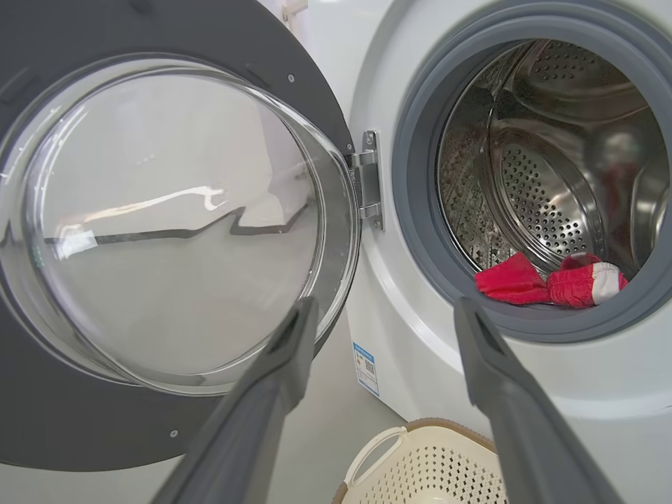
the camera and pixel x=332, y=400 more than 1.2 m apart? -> no
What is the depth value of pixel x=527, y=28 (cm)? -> 25.5 cm
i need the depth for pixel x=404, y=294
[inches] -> 19.9 in
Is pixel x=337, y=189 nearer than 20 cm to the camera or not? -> no
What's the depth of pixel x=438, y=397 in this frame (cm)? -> 49.7 cm
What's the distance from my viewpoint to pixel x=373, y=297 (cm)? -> 54.8 cm
